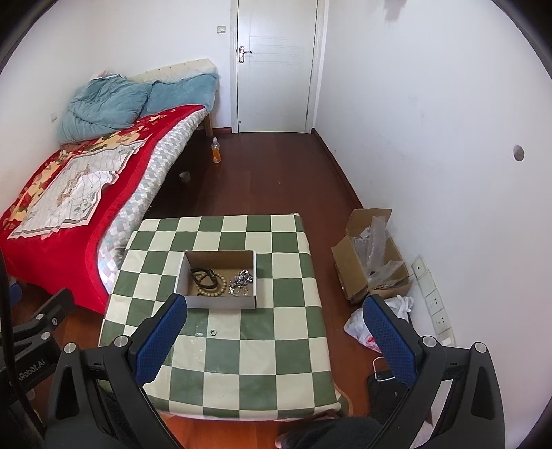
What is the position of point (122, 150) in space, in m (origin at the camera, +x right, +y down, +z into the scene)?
(-0.921, -0.514, 0.972)

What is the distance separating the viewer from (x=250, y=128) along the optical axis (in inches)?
90.79

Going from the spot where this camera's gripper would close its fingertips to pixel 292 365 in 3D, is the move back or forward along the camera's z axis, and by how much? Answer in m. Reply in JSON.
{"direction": "forward", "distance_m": 0.263}

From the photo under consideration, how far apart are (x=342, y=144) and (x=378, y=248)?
1028 millimetres

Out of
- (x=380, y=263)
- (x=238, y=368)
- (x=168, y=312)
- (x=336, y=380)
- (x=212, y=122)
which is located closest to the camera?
(x=168, y=312)

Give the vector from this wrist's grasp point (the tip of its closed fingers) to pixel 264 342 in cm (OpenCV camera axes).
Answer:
(-2.3, 20.1, 29.9)

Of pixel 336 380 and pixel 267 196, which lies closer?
pixel 336 380

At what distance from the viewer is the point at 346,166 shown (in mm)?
1584

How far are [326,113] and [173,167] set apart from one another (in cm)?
159.8

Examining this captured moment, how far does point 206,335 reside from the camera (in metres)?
0.428

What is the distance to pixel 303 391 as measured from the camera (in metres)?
0.353

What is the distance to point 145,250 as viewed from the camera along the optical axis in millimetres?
573

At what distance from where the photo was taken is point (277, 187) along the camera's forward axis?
1.581 metres

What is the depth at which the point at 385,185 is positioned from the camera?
104.8cm

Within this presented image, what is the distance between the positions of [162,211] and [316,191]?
1143 mm

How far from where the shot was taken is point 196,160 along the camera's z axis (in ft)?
6.028

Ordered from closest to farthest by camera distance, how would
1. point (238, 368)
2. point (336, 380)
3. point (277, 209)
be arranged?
point (238, 368) → point (336, 380) → point (277, 209)

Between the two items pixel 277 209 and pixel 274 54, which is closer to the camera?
pixel 277 209

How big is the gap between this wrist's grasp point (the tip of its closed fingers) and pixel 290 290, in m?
0.407

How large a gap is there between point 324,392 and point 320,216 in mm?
1150

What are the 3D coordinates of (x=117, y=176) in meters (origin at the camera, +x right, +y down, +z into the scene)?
(-0.735, -0.273, 0.767)

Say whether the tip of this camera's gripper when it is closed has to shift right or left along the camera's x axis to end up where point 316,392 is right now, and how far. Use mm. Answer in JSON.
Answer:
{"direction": "right", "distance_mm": 88}

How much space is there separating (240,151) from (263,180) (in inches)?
22.43

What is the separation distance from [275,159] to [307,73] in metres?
1.129

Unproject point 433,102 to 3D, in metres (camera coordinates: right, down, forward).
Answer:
(0.667, -0.551, 0.566)

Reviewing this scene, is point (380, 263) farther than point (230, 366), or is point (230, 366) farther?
point (380, 263)

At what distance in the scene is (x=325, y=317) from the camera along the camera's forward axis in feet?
3.018
